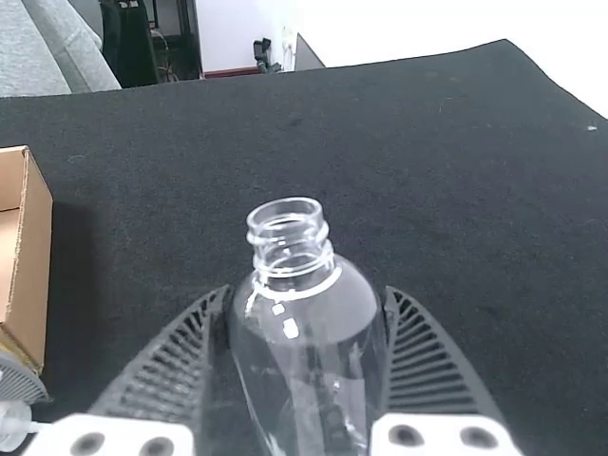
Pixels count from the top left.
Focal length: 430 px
Please compare the point at (545, 121) and the point at (416, 289) and say which is nearer to the camera. Reply in plain English.
Between the point at (416, 289) and the point at (545, 121), the nearer to the camera turns out to be the point at (416, 289).
Farther one, the point at (590, 213) or the point at (71, 313)? Reply in plain English.
Seen from the camera, of the point at (590, 213) and the point at (71, 313) the further one is the point at (590, 213).
What is the direct line distance between the point at (416, 289) and the point at (545, 121) (centimeters)? Reply in plain English.
Measured point to point, the point at (416, 289) and the point at (545, 121) are 24.1 cm apart.
